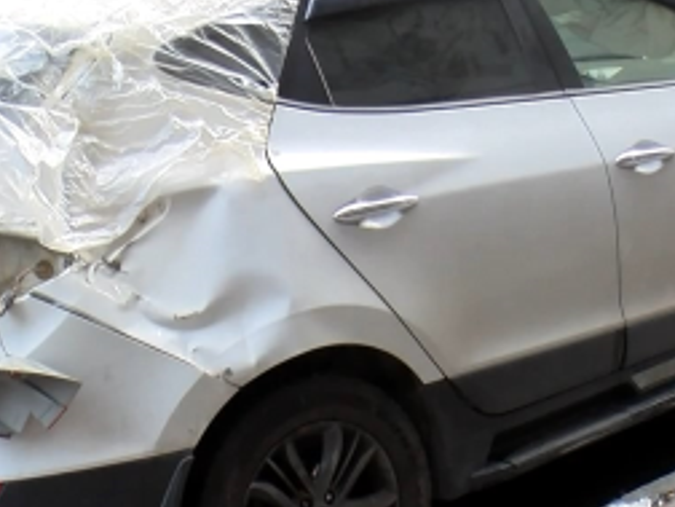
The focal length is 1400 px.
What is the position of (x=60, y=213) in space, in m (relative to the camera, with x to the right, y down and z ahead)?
(-0.62, -0.09, 3.13)

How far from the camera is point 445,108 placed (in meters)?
3.93

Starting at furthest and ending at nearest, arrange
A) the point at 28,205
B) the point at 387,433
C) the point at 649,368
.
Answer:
the point at 649,368, the point at 387,433, the point at 28,205

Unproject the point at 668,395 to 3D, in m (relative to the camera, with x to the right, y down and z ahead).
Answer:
(1.04, 0.45, 4.43)

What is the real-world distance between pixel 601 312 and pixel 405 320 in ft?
2.61

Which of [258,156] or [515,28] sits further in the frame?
[515,28]

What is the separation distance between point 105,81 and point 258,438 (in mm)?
938

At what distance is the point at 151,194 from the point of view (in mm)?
3238

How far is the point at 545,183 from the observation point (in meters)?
4.02

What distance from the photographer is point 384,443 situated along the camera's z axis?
3.70 meters

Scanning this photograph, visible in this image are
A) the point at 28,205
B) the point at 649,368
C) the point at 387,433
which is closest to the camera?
the point at 28,205

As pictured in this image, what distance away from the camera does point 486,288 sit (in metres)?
3.87

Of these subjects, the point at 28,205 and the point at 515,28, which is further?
the point at 515,28

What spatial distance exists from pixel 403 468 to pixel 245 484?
0.52m

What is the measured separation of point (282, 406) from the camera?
3.47 m

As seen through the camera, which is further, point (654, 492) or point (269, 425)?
point (654, 492)

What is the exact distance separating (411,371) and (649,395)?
3.43ft

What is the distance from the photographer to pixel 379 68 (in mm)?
3858

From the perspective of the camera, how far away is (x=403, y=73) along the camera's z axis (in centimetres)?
390

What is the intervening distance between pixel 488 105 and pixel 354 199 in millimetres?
661

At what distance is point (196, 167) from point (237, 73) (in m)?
0.36

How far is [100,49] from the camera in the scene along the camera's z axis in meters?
3.36

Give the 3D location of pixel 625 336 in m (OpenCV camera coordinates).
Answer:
(0.87, 0.25, 4.27)
